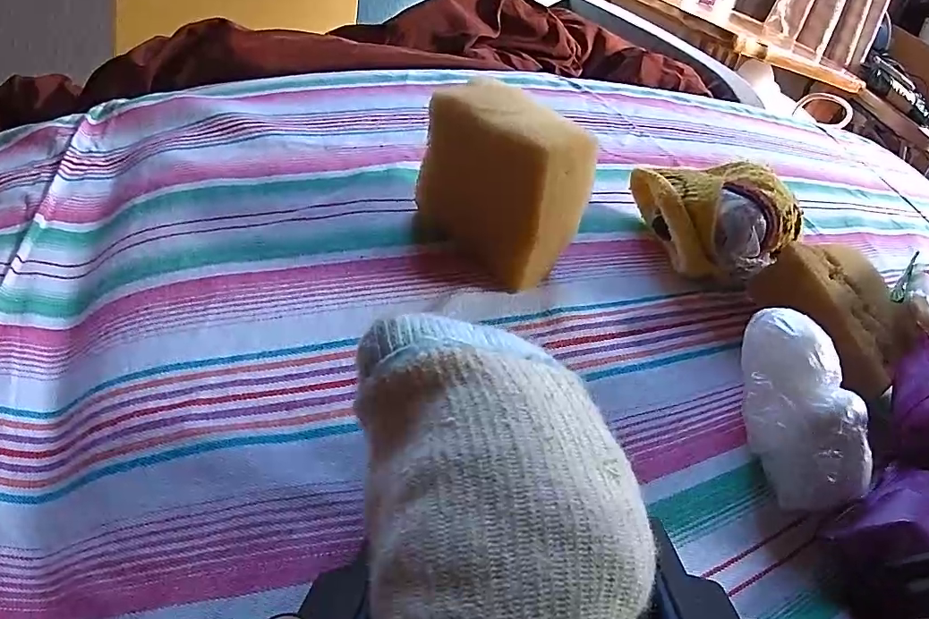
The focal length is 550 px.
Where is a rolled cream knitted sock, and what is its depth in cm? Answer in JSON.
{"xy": [495, 509], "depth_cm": 7.9}
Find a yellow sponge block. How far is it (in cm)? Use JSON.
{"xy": [504, 178], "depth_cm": 17.6}
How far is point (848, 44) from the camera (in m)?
1.207
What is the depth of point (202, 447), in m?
0.125
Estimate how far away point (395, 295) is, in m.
0.179
